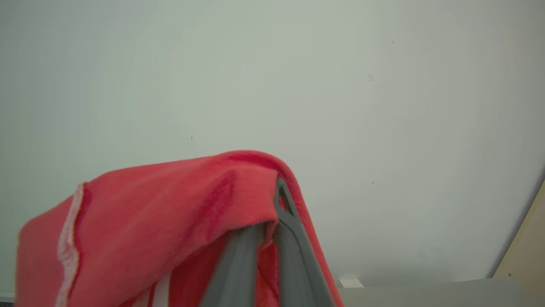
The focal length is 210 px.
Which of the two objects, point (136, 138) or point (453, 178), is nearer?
point (136, 138)

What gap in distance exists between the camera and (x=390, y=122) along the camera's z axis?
0.561 m

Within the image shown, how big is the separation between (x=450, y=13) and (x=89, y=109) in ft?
3.003

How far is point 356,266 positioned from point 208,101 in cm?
67.5

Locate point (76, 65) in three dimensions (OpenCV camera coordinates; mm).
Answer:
(-431, -229, 437)

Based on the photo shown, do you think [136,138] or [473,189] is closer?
[136,138]

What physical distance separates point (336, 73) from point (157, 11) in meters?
0.423

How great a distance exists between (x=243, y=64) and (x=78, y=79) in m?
0.369

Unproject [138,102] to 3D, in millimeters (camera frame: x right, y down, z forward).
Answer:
(-308, -156, 473)

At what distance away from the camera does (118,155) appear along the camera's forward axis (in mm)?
497

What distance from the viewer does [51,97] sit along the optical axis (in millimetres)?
445

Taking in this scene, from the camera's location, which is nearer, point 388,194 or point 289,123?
point 289,123

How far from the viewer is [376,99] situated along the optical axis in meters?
0.540

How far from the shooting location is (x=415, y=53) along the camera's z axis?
20.36 inches

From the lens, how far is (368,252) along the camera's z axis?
2.206 feet

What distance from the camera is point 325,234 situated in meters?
0.632

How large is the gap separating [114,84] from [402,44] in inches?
27.40

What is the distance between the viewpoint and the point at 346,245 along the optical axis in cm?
65.3

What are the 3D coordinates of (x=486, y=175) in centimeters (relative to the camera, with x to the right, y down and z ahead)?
(66.6, 1.7, 61.4)

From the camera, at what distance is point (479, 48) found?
0.515 m

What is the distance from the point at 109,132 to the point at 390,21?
727 mm
